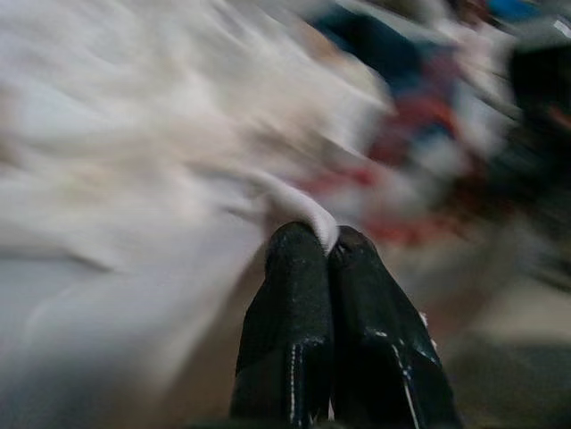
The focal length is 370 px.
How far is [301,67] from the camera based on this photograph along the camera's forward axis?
34.9 centimetres

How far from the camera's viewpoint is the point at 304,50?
14.55 inches

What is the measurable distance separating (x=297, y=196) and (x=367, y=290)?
1.57 inches

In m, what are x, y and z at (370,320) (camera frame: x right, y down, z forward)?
(0.014, 0.018, 0.061)

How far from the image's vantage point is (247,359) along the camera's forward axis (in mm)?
61

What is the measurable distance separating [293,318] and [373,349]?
0.045ft

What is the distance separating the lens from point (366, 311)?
62 mm

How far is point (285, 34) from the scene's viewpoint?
376 millimetres

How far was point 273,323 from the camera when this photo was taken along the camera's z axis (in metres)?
0.062

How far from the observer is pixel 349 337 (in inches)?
2.38

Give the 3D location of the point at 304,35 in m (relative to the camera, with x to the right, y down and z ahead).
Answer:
(0.017, -0.192, 0.388)

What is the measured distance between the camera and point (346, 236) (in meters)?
0.084

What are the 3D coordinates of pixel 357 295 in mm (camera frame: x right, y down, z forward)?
(12, 14, 65)

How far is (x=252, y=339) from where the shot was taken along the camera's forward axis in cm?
6.4
